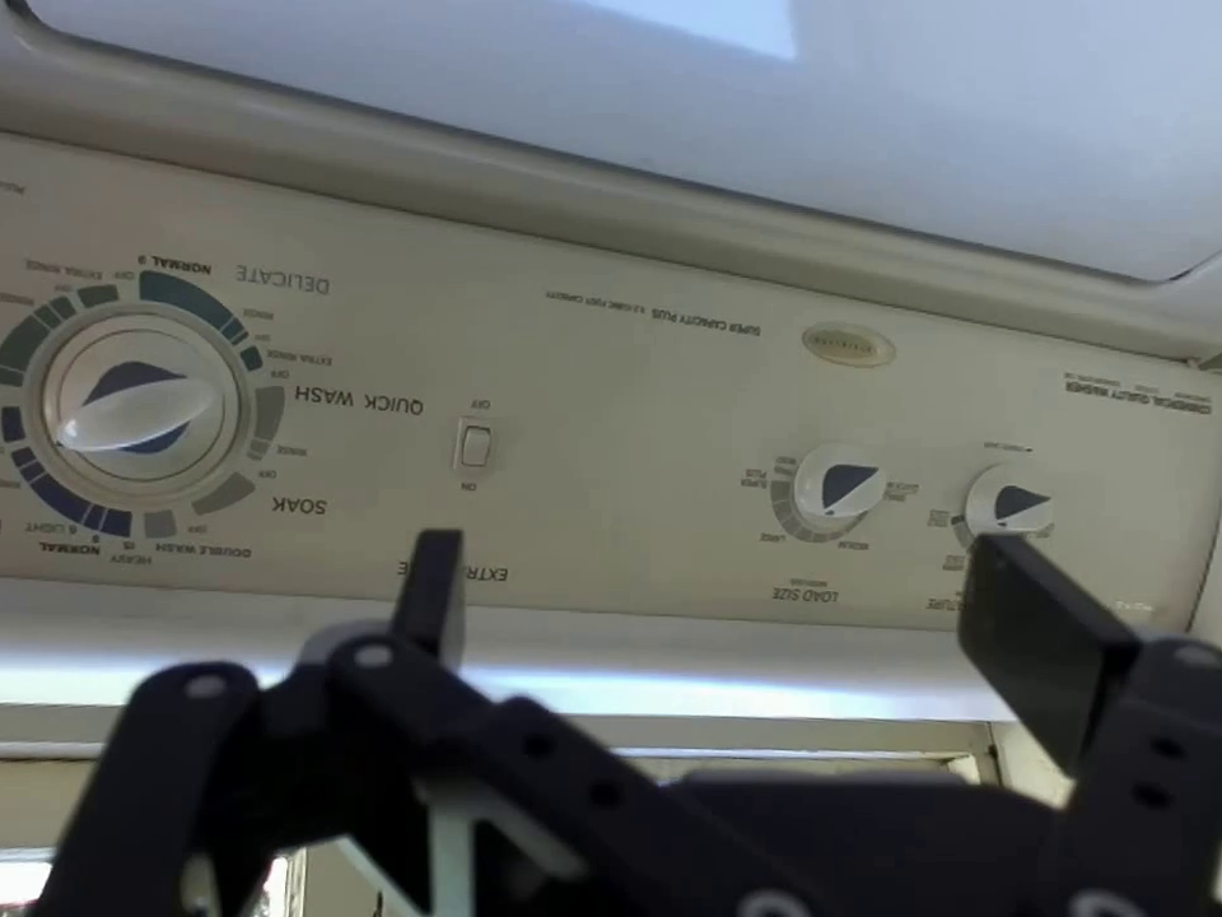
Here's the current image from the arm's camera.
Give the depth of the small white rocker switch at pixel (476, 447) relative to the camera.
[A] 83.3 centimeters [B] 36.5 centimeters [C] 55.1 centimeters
B
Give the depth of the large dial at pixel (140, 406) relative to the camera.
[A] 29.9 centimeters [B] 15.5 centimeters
A
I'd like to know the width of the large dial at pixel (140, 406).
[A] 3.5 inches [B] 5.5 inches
A
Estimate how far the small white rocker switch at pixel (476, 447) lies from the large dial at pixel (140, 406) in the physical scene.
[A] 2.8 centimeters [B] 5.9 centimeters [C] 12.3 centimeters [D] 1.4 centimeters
C
